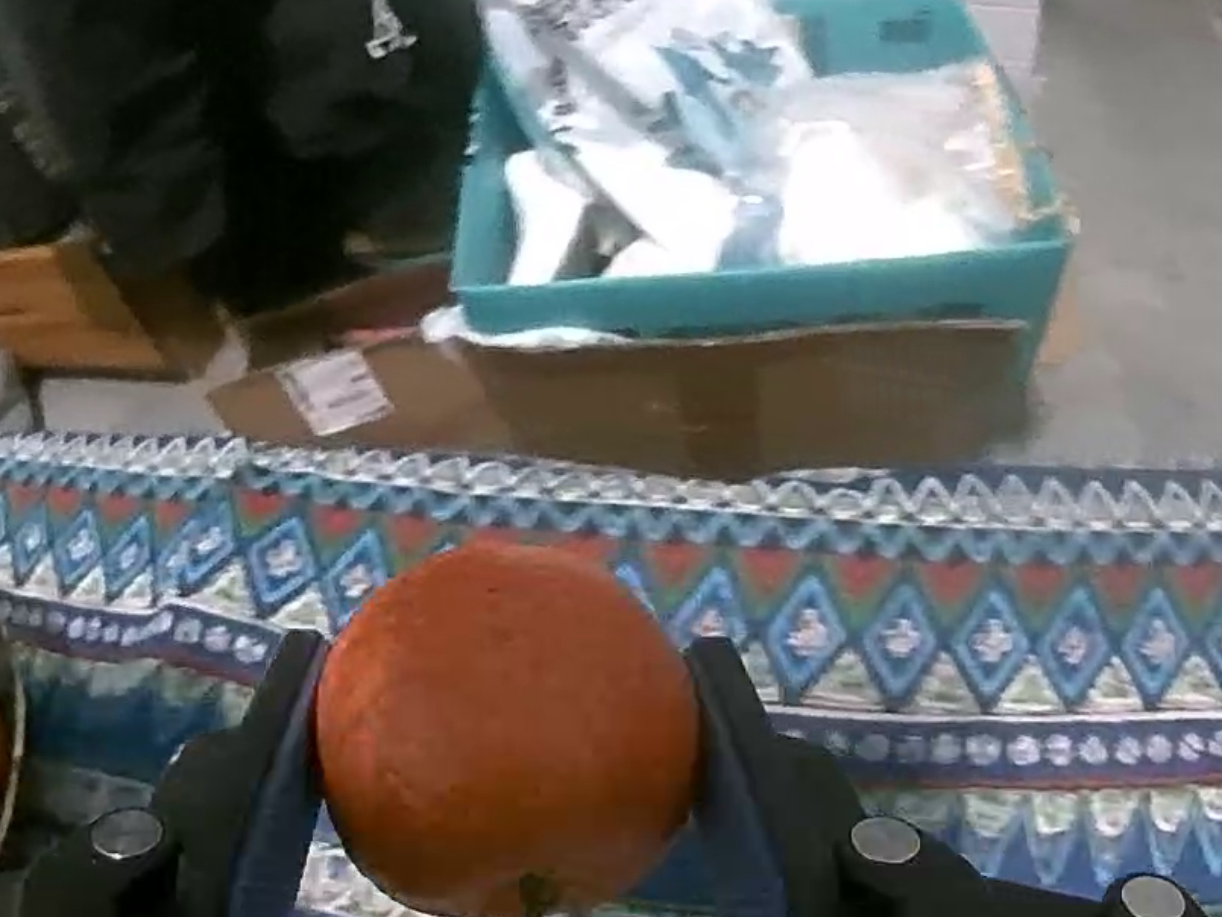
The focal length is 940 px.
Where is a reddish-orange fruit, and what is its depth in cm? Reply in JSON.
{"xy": [506, 715], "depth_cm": 9.2}
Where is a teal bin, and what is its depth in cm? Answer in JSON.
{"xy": [850, 29], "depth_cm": 60.4}
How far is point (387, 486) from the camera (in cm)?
39.7
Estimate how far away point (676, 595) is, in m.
0.34
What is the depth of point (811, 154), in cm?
49.3
